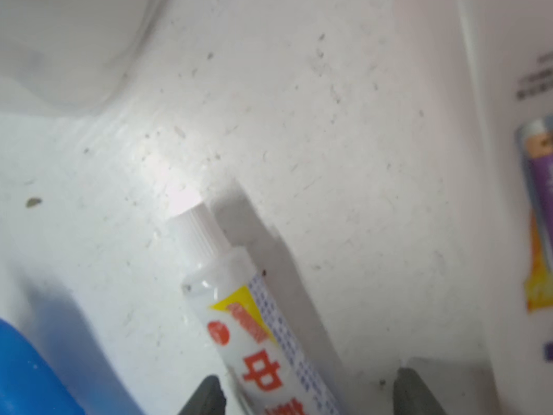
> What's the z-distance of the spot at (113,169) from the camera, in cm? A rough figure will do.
10
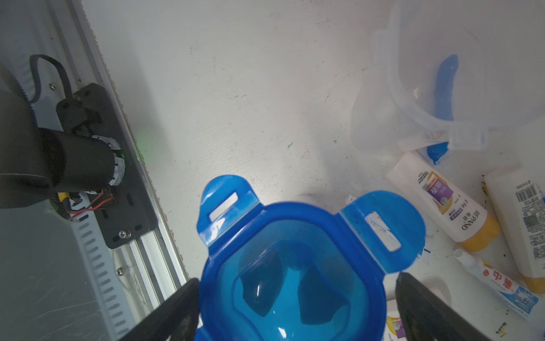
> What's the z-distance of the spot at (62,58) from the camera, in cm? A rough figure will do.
26
